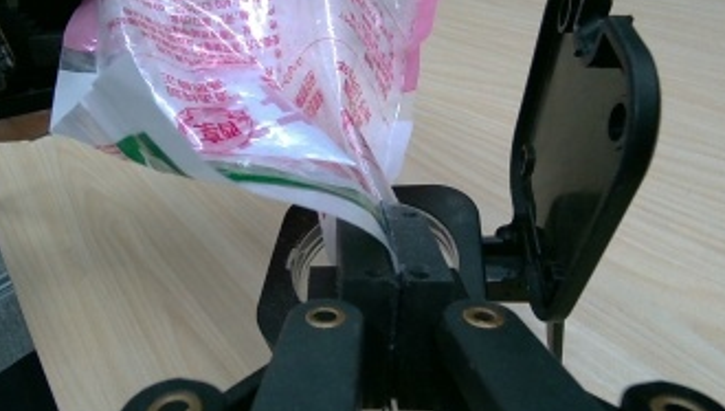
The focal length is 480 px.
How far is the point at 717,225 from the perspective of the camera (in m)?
0.26

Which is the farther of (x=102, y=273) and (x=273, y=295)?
(x=102, y=273)

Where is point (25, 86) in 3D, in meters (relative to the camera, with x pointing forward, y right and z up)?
(0.159, -0.117, 0.041)

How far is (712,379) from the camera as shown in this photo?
0.20 metres

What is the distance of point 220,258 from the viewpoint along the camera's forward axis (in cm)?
28.8

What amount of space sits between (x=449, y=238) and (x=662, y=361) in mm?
121

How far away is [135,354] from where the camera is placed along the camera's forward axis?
0.24 meters

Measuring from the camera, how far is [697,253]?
249mm

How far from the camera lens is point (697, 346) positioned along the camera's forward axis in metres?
0.21

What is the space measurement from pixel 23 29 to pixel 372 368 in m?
0.16

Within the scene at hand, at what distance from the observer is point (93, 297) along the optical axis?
277mm

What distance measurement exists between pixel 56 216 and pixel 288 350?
349mm

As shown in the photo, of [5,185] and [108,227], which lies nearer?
[108,227]

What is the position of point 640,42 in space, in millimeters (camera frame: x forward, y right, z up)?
(89, 50, 29)

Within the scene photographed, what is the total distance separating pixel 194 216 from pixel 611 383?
25.6 cm

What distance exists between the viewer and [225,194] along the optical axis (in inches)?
13.05

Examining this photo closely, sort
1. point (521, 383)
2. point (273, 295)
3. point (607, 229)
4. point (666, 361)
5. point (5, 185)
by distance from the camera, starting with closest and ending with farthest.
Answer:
1. point (521, 383)
2. point (607, 229)
3. point (273, 295)
4. point (666, 361)
5. point (5, 185)
